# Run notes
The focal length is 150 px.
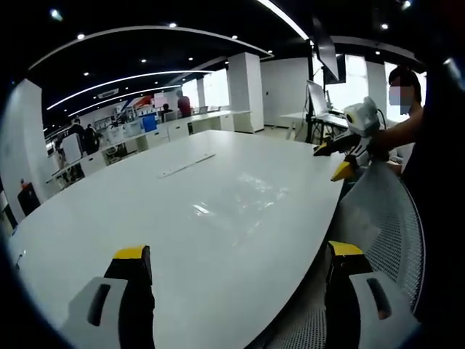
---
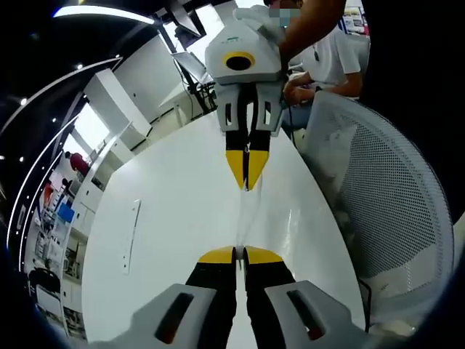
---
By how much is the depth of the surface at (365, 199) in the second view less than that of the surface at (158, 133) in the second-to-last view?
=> 2.184 m
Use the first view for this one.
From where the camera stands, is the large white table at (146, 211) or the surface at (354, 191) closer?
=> The surface at (354, 191)
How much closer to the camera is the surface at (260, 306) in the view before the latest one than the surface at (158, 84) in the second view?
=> 3.576 m
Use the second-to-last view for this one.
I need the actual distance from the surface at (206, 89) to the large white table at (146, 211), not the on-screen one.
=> 6.970 m
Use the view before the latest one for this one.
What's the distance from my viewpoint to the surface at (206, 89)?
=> 6.036 m
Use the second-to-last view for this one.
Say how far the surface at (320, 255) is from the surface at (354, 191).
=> 0.185 m
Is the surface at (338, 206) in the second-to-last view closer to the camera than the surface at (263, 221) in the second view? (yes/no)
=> No
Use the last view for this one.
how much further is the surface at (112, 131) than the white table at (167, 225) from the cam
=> 2.974 m
